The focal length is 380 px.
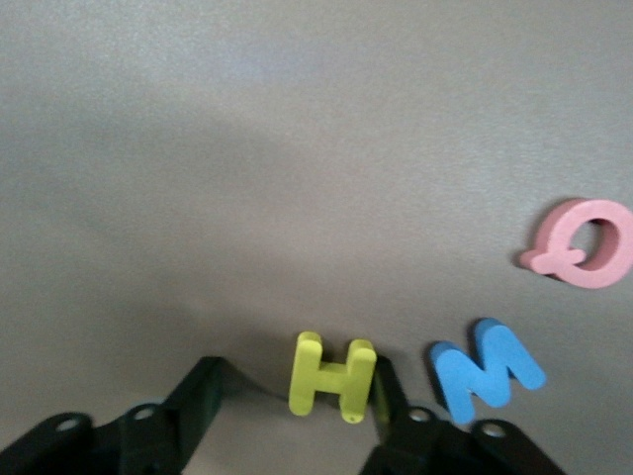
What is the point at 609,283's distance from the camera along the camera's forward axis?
5.42 inches

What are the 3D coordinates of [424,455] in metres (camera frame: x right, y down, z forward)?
(0.024, 0.050, 0.088)

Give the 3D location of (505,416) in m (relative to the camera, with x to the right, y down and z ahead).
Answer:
(0.076, 0.071, 0.155)

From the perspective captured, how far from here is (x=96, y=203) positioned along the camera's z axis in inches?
5.43

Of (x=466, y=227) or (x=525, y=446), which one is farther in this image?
(x=466, y=227)

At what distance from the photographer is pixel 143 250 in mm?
141

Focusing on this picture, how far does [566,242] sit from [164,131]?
147 mm

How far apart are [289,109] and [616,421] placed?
179mm

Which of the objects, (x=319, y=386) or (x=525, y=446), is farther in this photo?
(x=319, y=386)

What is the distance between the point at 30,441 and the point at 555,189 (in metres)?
0.179

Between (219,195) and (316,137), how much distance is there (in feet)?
0.132

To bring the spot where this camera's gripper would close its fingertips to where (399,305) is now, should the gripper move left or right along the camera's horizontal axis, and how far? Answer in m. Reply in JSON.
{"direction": "right", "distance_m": 0.041}

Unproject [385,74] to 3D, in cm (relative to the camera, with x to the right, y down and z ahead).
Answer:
(2.2, -5.7, 13.0)

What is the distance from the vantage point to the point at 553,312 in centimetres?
14.7

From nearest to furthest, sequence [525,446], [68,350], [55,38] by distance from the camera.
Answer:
[525,446]
[55,38]
[68,350]

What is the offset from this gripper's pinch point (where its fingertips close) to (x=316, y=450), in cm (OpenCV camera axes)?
(0.9, 2.4, -0.7)

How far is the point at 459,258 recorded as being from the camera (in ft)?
0.468

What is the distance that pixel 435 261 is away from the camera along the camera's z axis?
5.63 inches

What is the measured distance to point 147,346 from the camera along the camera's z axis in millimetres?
149

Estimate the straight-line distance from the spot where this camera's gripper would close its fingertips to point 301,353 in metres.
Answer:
0.032

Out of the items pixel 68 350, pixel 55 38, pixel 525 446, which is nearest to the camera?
pixel 525 446

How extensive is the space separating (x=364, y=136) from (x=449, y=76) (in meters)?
0.035

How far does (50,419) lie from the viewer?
10.5 cm

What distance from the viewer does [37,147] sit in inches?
5.27

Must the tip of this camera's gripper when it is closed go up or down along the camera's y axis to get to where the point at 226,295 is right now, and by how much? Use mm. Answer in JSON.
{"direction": "up", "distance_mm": 42}

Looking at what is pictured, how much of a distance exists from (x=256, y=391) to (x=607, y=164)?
0.156 metres
